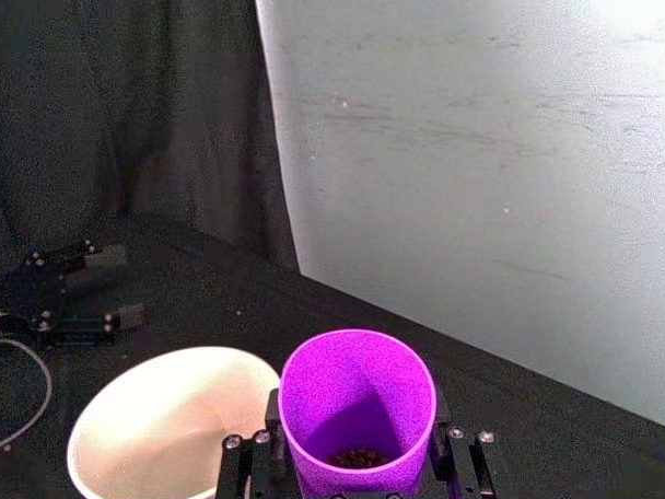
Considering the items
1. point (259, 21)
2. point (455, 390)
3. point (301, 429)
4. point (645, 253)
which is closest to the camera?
point (301, 429)

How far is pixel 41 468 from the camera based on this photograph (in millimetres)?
346

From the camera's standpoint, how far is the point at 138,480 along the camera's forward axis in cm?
29.8

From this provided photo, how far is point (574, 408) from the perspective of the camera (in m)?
0.370

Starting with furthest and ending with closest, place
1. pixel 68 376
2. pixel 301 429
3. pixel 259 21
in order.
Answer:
pixel 259 21
pixel 68 376
pixel 301 429

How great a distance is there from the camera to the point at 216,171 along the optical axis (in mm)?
905

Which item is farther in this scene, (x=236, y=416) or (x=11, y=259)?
(x=11, y=259)

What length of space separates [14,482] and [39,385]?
0.381 ft

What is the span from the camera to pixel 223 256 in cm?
65.3

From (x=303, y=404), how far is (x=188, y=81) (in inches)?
31.60

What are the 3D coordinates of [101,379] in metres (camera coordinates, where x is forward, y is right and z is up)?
(0.438, -0.239, -0.134)

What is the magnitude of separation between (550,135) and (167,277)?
1.894 feet

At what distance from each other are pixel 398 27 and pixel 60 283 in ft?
2.022

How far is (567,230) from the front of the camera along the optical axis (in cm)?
63.5

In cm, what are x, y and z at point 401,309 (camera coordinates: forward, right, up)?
(90.4, 14.5, -12.5)

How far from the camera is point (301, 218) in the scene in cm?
101.2

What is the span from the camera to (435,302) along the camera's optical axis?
33.04 inches

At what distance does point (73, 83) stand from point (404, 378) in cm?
81.0

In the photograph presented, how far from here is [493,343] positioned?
788 millimetres

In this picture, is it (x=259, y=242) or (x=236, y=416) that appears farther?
(x=259, y=242)

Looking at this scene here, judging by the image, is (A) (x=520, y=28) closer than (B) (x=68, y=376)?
No

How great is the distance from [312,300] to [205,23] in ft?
1.917

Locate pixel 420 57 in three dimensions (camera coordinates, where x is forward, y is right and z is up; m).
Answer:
(0.687, 0.141, 0.308)
